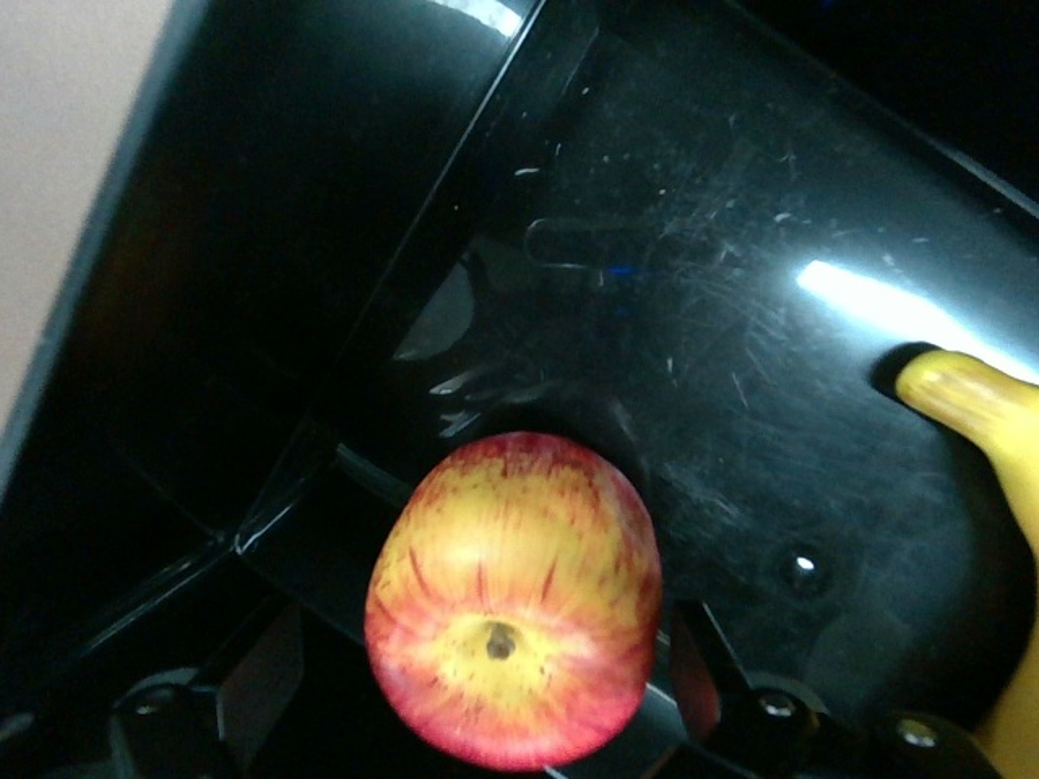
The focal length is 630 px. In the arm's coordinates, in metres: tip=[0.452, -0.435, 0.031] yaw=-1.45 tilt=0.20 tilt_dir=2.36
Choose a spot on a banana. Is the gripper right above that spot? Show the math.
Banana: at (958, 390)
Spot straight below the gripper: (485, 634)
Gap right in the image ≈ 0.115 m
Gap up in the image ≈ 0.064 m
Image right, in the arm's axes = (cos(yaw), sin(yaw)) = (cos(-1.45), sin(-1.45)) = (0.121, -0.993)
Image up, in the arm's axes = (-sin(yaw), cos(yaw)) = (0.993, 0.121)
Move = gap right · image right + gap up · image up = 0.115 · (0.121, -0.993) + 0.064 · (0.993, 0.121) = (0.077, -0.106) m
New position = tip + move = (0.452, -0.435) + (0.077, -0.106) = (0.529, -0.541) m
Distance to move = √(0.077² + (-0.106)²) = 0.131 m
Lined up (within 0.02 m)? 0.131 ≥ 0.02, so no
